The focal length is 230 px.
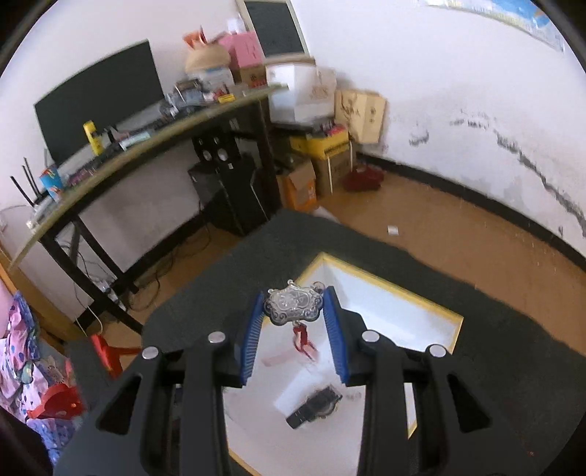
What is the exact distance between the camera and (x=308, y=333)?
370 millimetres

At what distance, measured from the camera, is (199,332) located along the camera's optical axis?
0.397 metres

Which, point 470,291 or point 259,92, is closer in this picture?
point 470,291

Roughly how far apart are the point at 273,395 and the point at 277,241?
1.151 ft

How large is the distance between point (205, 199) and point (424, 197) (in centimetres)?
135.2

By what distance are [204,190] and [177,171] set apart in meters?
0.204

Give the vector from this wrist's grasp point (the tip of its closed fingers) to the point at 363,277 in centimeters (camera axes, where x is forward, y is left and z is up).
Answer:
(18.5, -10.1, -1.8)

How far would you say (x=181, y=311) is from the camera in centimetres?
44.0

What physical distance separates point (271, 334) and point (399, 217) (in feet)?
3.625

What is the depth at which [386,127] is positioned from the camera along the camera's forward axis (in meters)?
1.300

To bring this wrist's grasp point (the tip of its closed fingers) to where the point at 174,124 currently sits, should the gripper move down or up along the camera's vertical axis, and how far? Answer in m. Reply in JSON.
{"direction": "up", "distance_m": 0.378}

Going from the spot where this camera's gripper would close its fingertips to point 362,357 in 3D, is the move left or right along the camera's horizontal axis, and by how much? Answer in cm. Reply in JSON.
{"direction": "right", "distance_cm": 2.3}

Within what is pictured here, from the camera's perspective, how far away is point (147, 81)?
64.9 centimetres

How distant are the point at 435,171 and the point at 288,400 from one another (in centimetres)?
153.0

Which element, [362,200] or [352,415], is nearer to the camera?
[352,415]

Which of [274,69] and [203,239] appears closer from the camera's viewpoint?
[274,69]

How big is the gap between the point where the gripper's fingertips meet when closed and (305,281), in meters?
0.204

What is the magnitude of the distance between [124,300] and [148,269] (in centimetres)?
26.8

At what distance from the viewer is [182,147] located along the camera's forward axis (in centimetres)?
104.5

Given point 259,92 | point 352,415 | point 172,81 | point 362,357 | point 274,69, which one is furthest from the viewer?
point 274,69

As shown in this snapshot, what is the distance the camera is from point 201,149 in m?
0.962

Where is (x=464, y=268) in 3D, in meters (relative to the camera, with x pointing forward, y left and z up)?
(0.862, -0.838, -0.138)

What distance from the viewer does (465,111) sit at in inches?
33.13

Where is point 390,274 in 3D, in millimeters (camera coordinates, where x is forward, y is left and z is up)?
(429, -199, -70)

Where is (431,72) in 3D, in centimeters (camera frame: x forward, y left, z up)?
(82.8, -79.1, 96.0)

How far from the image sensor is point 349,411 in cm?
26.0

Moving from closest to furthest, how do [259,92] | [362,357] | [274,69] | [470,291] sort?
[362,357], [470,291], [259,92], [274,69]
